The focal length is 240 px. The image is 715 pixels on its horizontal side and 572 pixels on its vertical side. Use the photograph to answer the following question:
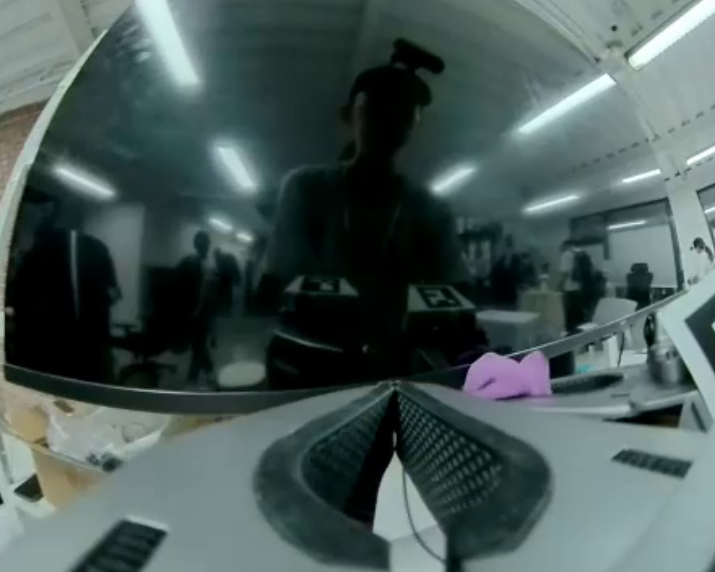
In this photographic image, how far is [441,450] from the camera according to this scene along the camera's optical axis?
0.255 feet

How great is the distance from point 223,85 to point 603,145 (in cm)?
63.3

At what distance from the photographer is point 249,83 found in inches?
7.60

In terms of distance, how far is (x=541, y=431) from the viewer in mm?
59

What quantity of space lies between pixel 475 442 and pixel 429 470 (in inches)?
1.20

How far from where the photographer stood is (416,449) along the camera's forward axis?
0.091 meters

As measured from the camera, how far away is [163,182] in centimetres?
18.1

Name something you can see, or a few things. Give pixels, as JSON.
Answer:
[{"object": "cloth", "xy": [509, 376]}, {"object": "screen", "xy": [356, 169]}]

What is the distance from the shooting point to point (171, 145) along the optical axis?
0.181 metres

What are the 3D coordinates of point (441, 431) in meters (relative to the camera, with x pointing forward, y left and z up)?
(0.080, -0.029, -0.054)

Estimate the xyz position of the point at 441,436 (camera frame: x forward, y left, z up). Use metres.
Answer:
(0.079, -0.029, -0.055)

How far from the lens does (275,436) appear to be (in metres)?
0.072

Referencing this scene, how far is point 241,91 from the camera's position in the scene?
0.192 m
